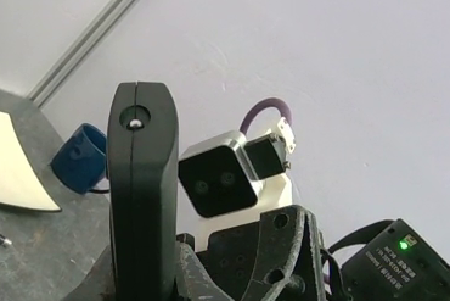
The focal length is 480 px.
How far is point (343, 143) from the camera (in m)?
0.767
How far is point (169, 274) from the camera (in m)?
0.097
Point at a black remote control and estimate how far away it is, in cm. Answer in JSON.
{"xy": [144, 195], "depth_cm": 8.2}
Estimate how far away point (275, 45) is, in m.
0.817
